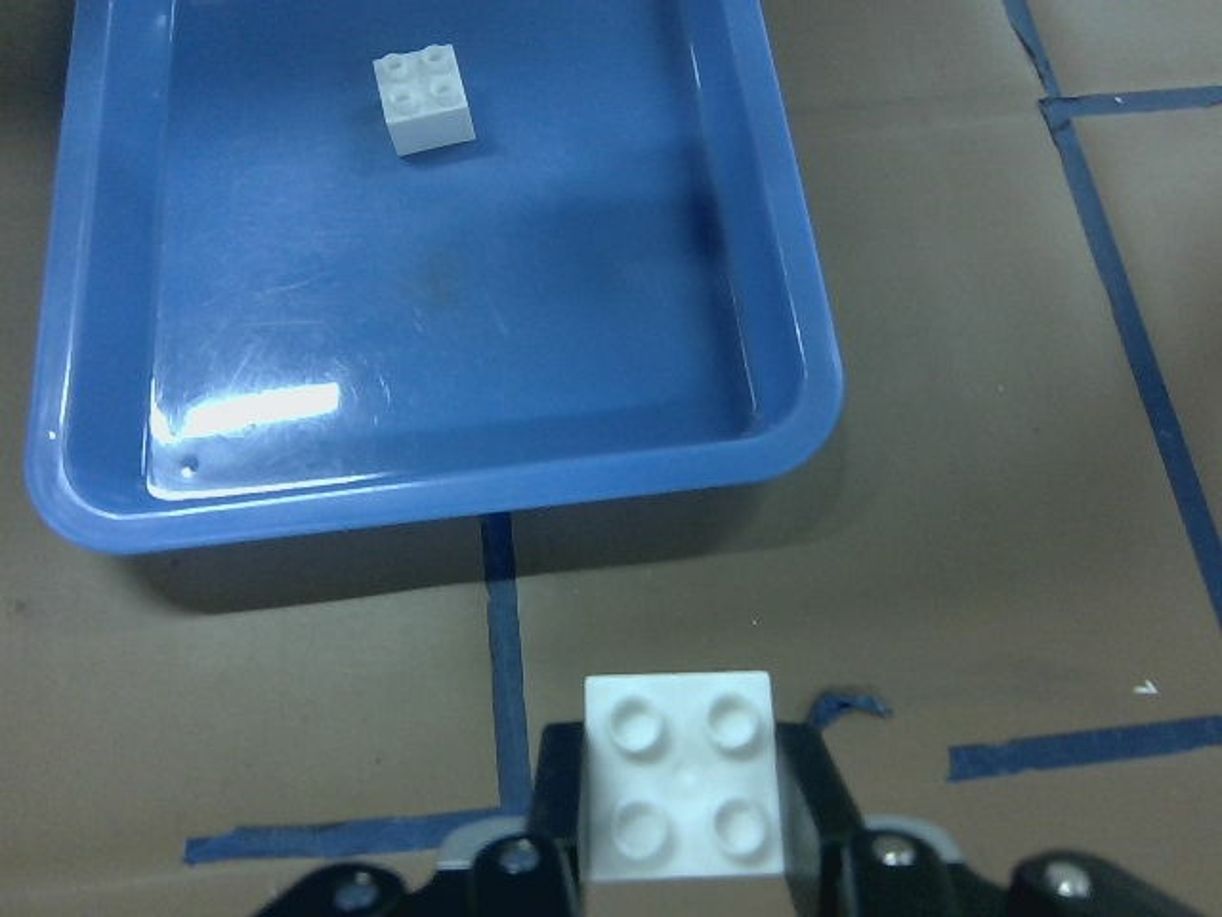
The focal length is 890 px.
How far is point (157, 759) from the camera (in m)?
0.278
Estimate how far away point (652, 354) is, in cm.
32.3
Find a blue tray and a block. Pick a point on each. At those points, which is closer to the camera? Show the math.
Blue tray: pixel (312, 329), depth ≈ 32.8 cm
Block: pixel (680, 801), depth ≈ 14.3 cm
Depths: 14.3 < 32.8
Closer: block
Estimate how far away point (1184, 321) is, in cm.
32.7
